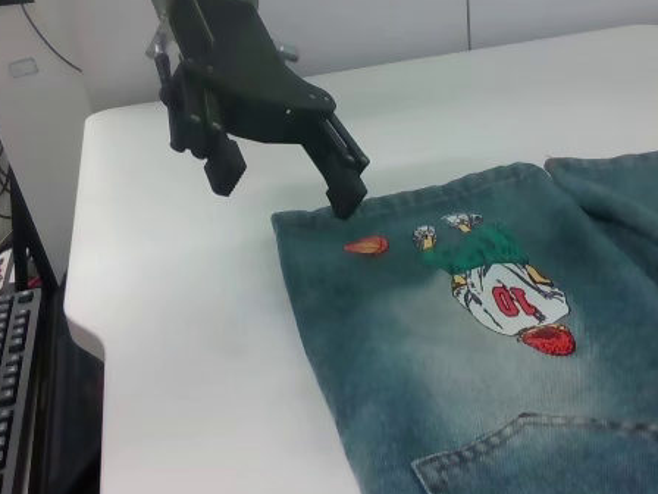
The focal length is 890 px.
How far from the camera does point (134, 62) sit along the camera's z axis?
87.9 centimetres

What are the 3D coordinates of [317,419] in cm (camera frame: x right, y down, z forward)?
(-0.5, 7.9, 41.4)

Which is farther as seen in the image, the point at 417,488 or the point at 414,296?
the point at 414,296

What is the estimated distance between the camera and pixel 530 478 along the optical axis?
1.169 feet

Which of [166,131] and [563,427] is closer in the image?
[563,427]

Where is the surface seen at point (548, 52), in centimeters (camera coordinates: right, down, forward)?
(22.3, -19.8, 89.5)

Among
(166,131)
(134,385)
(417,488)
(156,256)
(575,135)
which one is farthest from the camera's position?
(166,131)

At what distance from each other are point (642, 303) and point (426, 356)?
11.4cm

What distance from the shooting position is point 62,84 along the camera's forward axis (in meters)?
1.496

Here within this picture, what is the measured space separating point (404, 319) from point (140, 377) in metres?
0.140

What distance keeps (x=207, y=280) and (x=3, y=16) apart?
1066mm

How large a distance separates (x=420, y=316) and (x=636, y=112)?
13.65 inches

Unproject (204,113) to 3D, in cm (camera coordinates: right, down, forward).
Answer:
(-5.9, -6.4, 42.4)

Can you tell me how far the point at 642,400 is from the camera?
392mm

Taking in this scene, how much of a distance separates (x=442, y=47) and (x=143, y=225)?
17.02 inches

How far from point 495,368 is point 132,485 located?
0.566 feet

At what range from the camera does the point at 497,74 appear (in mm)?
848

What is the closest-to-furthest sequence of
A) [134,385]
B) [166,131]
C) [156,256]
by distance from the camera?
[134,385], [156,256], [166,131]

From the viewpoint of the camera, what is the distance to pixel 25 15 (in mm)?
1436

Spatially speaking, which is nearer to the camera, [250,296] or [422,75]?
[250,296]

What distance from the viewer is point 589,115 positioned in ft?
2.360

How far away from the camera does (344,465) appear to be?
1.262 ft

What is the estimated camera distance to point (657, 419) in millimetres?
379
